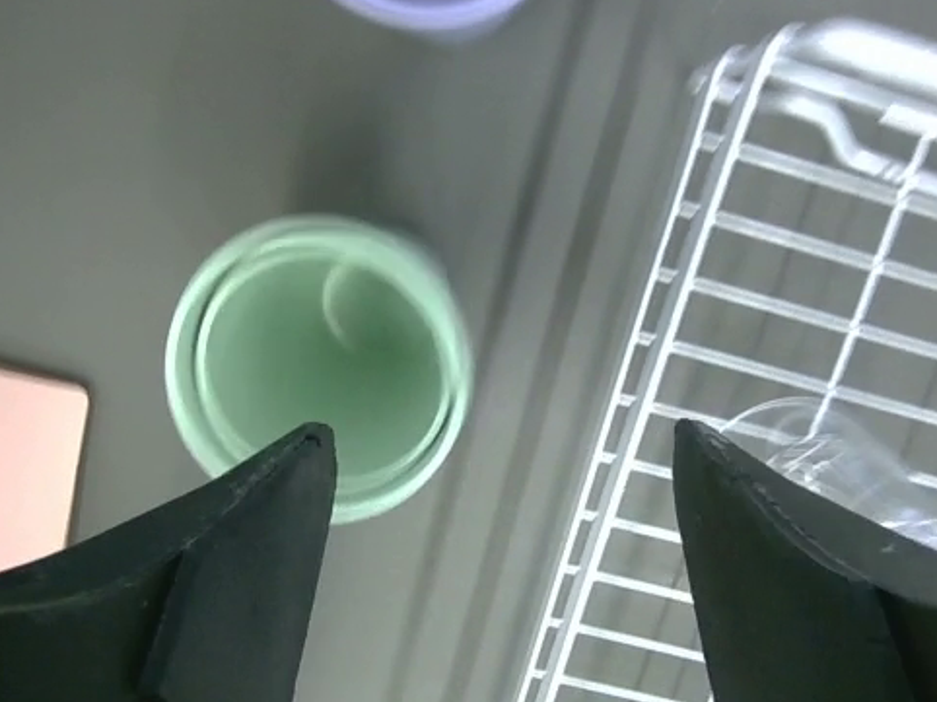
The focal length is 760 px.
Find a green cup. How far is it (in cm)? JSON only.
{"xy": [315, 319], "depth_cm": 34.2}
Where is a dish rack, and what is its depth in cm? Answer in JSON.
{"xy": [881, 247], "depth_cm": 33.6}
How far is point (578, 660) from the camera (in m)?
0.386
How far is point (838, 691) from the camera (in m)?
0.075
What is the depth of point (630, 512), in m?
0.367
